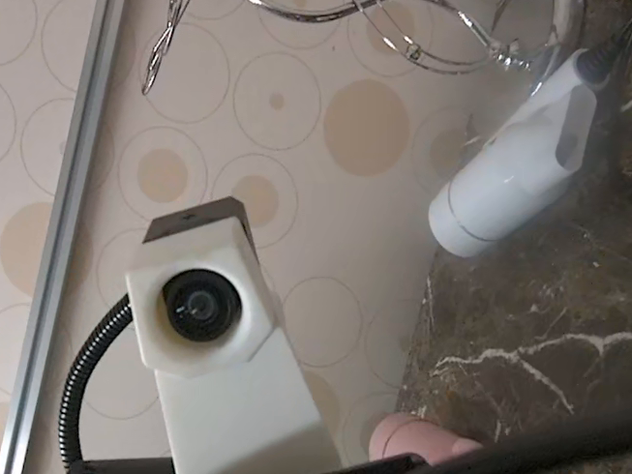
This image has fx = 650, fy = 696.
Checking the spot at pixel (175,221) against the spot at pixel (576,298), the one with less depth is the spot at pixel (175,221).
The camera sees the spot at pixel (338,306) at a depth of 801 mm.
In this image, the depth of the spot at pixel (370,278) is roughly 812 mm.
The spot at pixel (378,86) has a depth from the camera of 819 mm.
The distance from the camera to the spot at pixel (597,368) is 448 mm.
